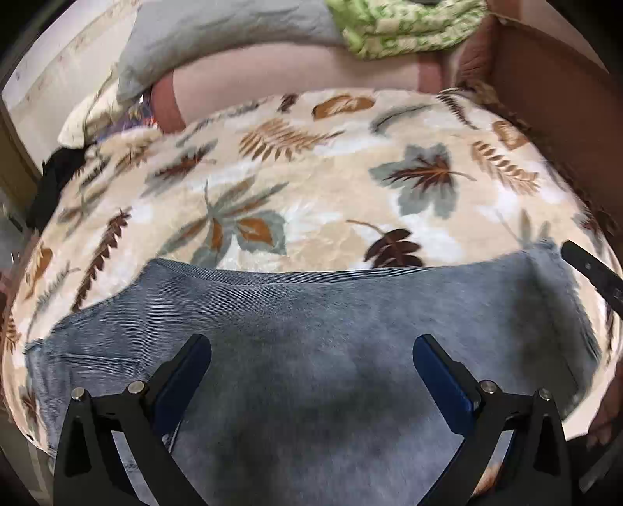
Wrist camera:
- d(the leaf-patterned blanket located at (311, 201), the blue-grey denim pants located at (311, 331)) (centimetres): 14.9
- d(pixel (492, 354), pixel (499, 350)) (centimetres): 0.9
- d(pixel (148, 274), pixel (142, 138)) (centimetres): 51.4
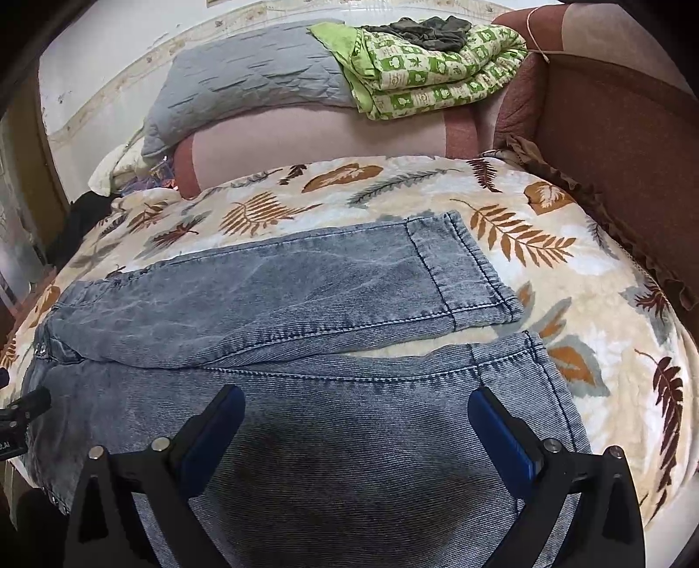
- d(the jeans located at (305, 414), pixel (223, 474)) (centimetres): 6.9
- d(pixel (405, 138), pixel (559, 320)) (centimetres): 52.0
- d(pixel (279, 214), pixel (436, 93)) (centimetres): 41.8
